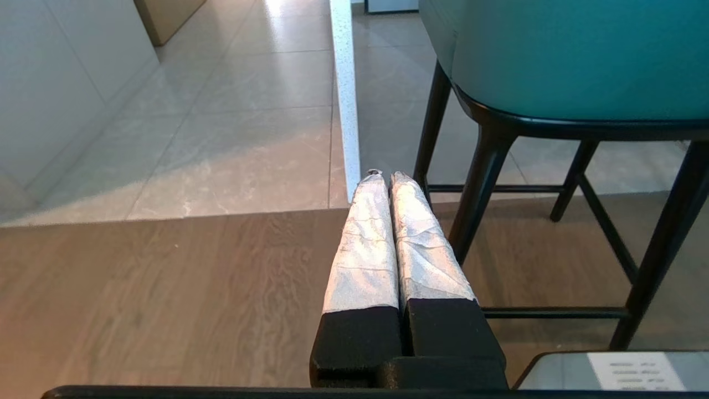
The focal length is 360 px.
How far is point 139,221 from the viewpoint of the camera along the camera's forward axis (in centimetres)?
104.3

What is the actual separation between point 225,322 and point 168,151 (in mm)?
772

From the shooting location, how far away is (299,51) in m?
1.895

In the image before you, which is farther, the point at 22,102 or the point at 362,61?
the point at 362,61

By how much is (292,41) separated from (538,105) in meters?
1.935

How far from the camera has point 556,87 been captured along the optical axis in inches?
12.81

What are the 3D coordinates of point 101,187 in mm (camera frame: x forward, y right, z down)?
(1162, -834, -59)

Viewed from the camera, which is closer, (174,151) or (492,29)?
(492,29)

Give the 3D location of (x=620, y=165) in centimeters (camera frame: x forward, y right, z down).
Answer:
(113.4, 84.1, -12.8)

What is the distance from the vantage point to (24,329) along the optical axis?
81.5cm

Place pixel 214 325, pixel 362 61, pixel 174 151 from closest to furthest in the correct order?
pixel 214 325, pixel 174 151, pixel 362 61

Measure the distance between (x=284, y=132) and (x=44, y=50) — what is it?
0.818 meters

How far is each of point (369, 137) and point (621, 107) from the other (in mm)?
1004

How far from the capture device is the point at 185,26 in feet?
7.451

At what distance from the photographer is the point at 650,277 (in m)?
0.583

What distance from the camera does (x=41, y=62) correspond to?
1157 millimetres

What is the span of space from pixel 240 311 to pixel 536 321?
2.179ft

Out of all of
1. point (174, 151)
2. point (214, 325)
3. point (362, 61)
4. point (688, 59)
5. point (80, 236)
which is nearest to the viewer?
point (688, 59)

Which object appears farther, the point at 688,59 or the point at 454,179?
the point at 454,179

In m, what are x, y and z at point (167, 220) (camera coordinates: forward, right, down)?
(1.038, -0.549, 0.044)

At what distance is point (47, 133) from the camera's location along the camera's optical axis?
1166 mm

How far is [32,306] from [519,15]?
114.6 centimetres

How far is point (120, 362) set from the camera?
0.753 meters
